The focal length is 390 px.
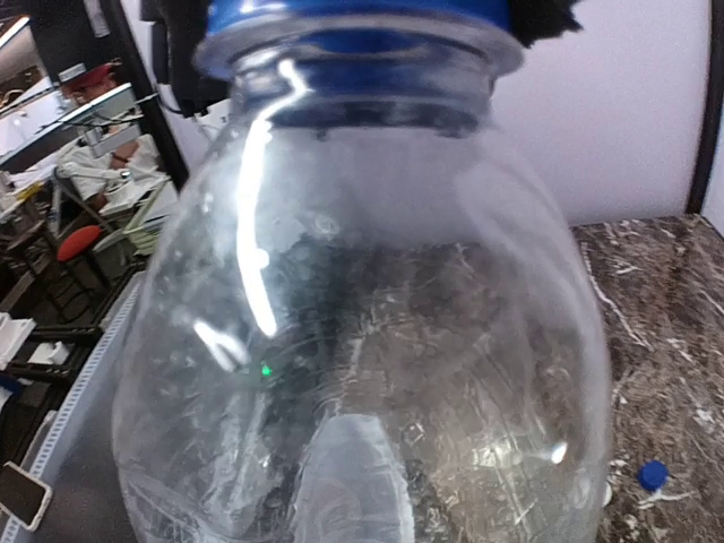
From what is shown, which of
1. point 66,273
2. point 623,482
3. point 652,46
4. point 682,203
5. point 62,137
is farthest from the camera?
point 66,273

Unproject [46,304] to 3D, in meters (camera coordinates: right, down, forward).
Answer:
(-2.338, 0.248, 2.342)

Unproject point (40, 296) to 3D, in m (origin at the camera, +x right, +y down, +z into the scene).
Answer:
(-2.455, 0.192, 2.378)

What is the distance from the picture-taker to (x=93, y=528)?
13.94 inches

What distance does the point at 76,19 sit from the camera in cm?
51.4

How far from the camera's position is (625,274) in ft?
1.619

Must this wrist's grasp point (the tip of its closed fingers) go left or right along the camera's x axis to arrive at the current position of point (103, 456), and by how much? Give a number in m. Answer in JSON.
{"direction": "left", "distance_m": 0.364}

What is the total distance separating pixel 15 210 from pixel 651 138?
10.938 ft

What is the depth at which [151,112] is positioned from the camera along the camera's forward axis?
0.580 m

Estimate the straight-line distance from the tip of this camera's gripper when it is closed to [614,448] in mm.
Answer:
380

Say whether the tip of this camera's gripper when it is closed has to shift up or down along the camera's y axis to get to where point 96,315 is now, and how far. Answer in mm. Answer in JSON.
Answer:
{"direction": "down", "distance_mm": 43}

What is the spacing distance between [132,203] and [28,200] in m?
2.073

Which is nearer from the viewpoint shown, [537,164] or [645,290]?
[645,290]

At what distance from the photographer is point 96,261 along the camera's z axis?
7.043 feet

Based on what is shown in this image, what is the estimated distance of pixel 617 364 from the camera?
39.0cm

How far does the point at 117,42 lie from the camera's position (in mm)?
495

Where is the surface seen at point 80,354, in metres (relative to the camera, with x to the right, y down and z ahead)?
(-0.543, 0.165, 0.638)

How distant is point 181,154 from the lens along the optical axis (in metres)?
0.647

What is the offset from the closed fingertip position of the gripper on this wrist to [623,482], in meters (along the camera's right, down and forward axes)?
(0.275, 0.160, 0.192)

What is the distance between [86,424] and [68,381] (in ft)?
0.440

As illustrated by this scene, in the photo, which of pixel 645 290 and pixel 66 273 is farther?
pixel 66 273

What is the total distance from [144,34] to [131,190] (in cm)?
76.4

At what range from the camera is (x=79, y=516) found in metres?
0.369

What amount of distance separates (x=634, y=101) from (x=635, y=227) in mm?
224

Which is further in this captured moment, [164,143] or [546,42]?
[164,143]

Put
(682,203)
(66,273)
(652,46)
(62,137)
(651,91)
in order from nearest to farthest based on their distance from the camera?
(652,46)
(651,91)
(682,203)
(62,137)
(66,273)

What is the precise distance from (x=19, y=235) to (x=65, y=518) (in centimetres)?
256.8
